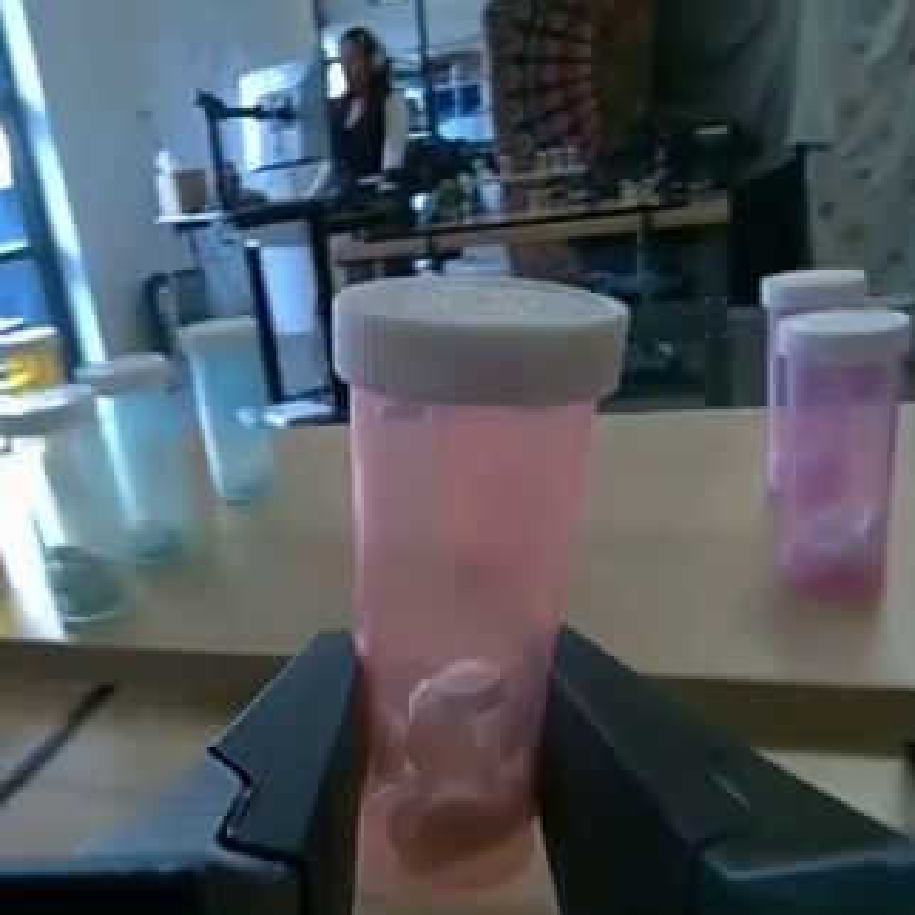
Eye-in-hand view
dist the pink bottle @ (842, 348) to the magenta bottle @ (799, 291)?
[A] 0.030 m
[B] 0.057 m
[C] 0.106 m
B
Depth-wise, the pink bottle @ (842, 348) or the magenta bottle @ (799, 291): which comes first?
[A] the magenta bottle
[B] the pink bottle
B
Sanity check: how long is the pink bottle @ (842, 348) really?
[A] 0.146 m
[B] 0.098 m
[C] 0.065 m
C
